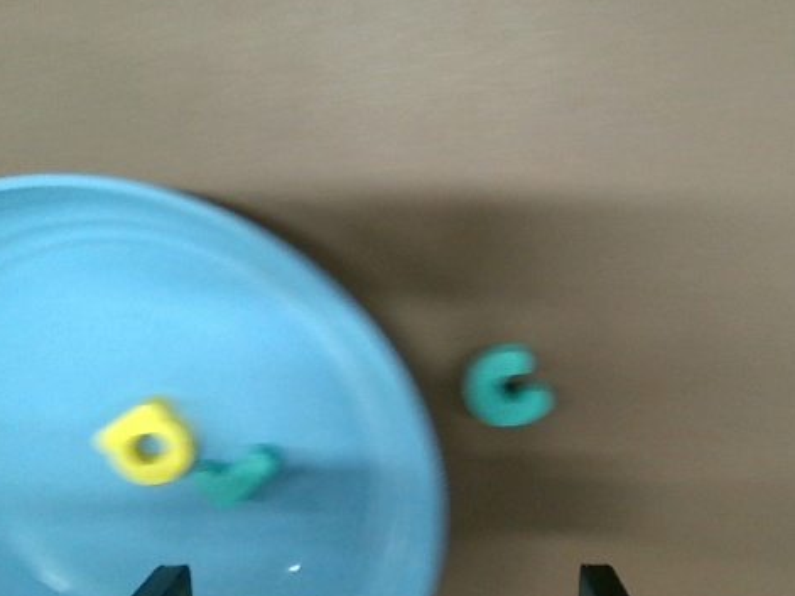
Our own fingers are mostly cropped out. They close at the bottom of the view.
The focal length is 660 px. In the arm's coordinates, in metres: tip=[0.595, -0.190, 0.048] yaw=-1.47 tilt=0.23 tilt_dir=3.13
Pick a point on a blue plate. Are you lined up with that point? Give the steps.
Blue plate: at (54, 299)
Where the gripper would land: (398, 493)
Error right in the picture ≈ -0.101 m
Error up in the picture ≈ 0.062 m
Picture right, in the arm's axes = (cos(yaw), sin(yaw)) = (cos(-1.47), sin(-1.47)) = (0.101, -0.995)
Picture up, in the arm's axes = (-sin(yaw), cos(yaw)) = (0.995, 0.101)
Move = error right × picture right + error up × picture up = -0.101 × (0.101, -0.995) + 0.062 × (0.995, 0.101) = (0.051, 0.107) m
New position = tip + move = (0.595, -0.190) + (0.051, 0.107) = (0.646, -0.083) m
Length of the move = √(0.051² + 0.107²) = 0.119 m
Lined up (within 0.02 m)? 0.119 ≥ 0.02, so no
